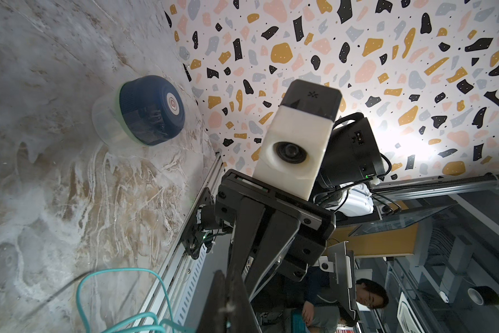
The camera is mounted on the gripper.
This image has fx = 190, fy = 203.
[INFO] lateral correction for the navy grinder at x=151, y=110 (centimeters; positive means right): -10.0
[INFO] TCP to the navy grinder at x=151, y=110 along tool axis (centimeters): 18.6
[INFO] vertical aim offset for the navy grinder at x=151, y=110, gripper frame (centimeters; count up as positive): 4.7
